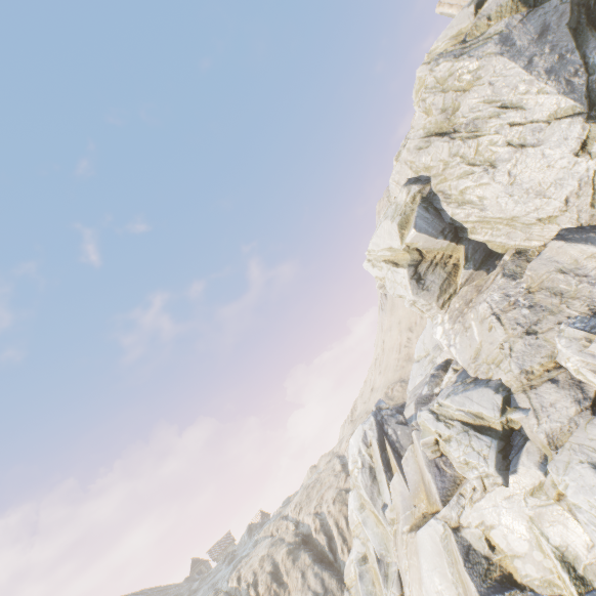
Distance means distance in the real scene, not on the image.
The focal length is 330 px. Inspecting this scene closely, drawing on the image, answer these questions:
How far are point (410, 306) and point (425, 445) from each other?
428 inches

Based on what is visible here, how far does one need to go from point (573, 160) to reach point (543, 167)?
125 cm

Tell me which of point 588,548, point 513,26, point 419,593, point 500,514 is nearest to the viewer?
point 588,548

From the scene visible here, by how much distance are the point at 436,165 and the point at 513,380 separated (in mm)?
14224

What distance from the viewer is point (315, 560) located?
27881mm

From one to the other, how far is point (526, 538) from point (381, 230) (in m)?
20.0

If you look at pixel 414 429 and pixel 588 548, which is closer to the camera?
pixel 588 548

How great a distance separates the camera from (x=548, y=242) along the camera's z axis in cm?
1838

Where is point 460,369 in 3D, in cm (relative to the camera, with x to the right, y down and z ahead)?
(1028, 451, 2108)

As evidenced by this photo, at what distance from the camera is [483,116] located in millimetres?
18854

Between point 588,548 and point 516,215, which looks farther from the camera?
point 516,215

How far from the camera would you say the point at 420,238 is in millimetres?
22660

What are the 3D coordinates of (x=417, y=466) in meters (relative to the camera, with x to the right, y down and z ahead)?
(7.28, 10.28, 20.21)

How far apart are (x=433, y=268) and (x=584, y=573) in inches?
673

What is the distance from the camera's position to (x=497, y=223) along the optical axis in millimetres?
20070

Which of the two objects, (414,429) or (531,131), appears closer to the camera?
(531,131)

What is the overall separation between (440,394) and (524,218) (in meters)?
11.1

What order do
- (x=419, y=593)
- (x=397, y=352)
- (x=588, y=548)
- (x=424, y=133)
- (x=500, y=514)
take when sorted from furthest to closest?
(x=397, y=352) → (x=424, y=133) → (x=419, y=593) → (x=500, y=514) → (x=588, y=548)

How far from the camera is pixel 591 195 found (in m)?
16.2

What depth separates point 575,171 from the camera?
16057 mm

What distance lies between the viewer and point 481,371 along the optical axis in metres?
18.9

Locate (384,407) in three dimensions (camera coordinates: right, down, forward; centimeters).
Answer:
(650, 820, 2483)

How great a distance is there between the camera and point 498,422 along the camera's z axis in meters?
16.1
